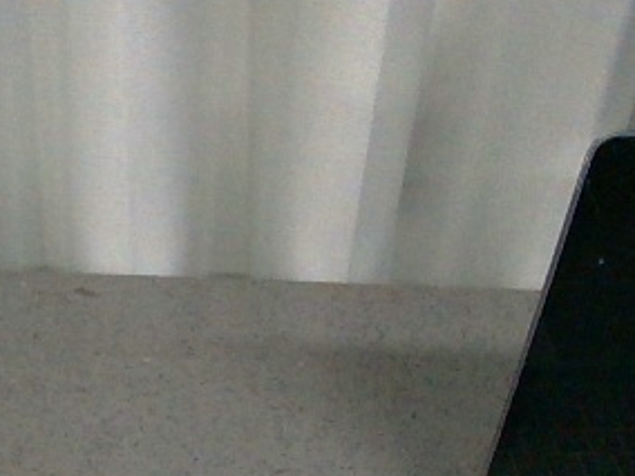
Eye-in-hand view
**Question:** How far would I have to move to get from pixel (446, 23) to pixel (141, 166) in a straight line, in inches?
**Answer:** 8.5

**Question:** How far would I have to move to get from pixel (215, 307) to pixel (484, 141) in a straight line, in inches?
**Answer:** 8.9

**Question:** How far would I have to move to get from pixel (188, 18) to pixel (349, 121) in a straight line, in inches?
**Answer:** 4.8

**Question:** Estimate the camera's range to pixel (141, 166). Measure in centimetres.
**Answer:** 58.7

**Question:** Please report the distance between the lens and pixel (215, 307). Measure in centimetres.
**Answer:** 60.7

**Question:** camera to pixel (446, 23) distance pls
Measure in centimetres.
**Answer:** 60.1

